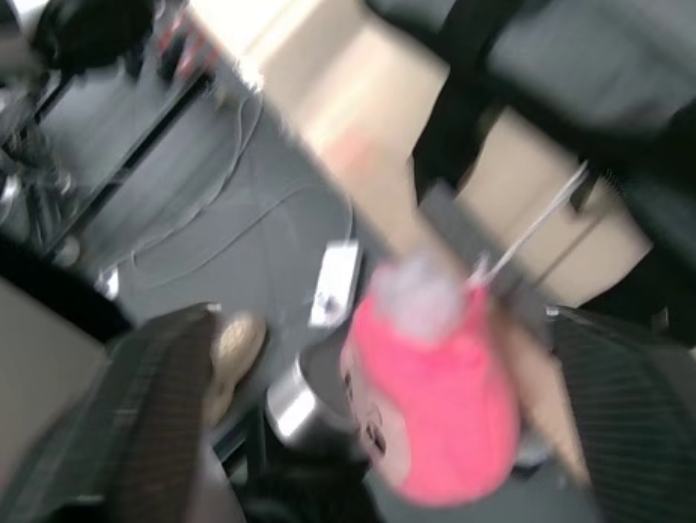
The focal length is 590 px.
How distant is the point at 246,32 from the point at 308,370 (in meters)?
0.25

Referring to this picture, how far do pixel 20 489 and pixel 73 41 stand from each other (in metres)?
0.28

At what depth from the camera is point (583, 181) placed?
0.23 metres

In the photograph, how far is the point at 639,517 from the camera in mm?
77

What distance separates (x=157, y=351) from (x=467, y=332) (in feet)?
0.54

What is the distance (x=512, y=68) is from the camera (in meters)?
0.24

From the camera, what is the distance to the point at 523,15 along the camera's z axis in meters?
0.25

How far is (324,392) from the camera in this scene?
0.43 metres

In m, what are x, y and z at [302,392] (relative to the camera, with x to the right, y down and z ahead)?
(-0.033, 0.094, 0.423)

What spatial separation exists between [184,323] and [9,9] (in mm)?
265

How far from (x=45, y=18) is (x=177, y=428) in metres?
0.27

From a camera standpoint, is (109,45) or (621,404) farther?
(109,45)

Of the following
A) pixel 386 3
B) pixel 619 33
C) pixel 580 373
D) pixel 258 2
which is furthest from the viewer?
pixel 258 2

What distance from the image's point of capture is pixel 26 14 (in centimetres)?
27.9

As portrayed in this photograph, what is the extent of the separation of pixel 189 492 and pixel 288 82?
0.32 meters

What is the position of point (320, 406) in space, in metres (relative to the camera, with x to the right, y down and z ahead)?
(-0.019, 0.102, 0.416)

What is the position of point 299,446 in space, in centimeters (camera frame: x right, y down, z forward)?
(-3.5, 13.3, 42.1)

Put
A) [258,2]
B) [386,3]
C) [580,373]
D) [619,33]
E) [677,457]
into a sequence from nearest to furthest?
1. [677,457]
2. [580,373]
3. [619,33]
4. [386,3]
5. [258,2]

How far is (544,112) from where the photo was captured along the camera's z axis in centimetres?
23.5

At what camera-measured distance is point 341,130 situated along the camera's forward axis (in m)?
0.32

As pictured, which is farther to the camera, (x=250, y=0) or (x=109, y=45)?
(x=250, y=0)

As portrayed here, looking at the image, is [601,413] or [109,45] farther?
[109,45]

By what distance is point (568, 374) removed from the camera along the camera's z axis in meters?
0.10
